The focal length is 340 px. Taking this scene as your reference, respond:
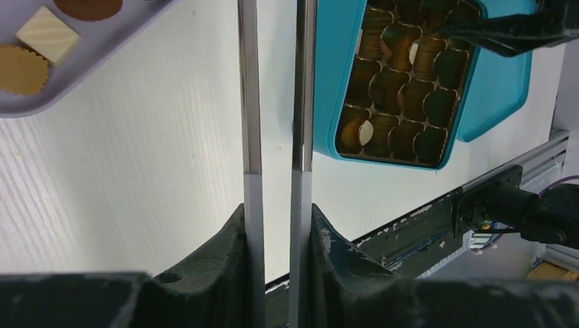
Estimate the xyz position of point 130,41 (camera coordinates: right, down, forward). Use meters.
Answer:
(-0.106, -0.082, 0.221)

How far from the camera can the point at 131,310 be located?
3.4 cm

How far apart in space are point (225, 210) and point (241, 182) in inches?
1.16

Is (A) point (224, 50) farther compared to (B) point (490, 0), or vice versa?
(B) point (490, 0)

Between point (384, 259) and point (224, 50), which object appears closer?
point (224, 50)

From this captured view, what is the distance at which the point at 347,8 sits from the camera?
0.276m

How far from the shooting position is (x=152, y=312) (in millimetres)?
40

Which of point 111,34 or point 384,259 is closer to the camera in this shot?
point 111,34

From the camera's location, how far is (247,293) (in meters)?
0.100

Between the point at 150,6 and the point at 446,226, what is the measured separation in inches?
19.82

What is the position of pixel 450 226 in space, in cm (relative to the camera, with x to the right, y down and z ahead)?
(25.5, 9.9, 53.8)

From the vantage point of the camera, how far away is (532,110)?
60.2cm

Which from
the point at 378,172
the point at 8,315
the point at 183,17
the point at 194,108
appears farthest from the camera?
the point at 378,172

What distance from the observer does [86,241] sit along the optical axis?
0.250m

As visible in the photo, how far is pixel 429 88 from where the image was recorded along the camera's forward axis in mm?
353

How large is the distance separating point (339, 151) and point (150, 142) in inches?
6.20

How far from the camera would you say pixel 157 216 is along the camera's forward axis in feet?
0.903

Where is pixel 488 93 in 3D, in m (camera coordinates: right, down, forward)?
(0.294, -0.104, 0.500)

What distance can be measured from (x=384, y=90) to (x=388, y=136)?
4.6 centimetres

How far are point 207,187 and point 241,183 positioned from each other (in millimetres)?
32

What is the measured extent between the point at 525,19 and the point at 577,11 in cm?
3.4

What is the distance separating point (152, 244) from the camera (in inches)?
11.00

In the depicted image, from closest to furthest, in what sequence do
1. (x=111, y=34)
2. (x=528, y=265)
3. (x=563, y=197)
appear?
(x=111, y=34) → (x=563, y=197) → (x=528, y=265)
